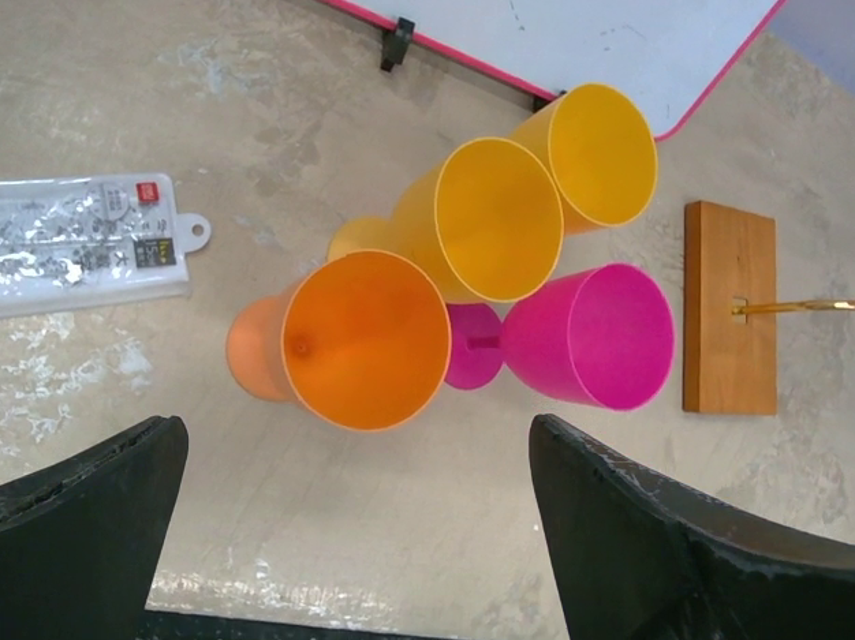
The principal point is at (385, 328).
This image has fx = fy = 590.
<question>Locate the pink cup in 3D relative to the camera. Output x, y, z in centimeters, where the axes are x right, y up, z forward.</question>
<answer>14.7, -0.9, 38.6</answer>
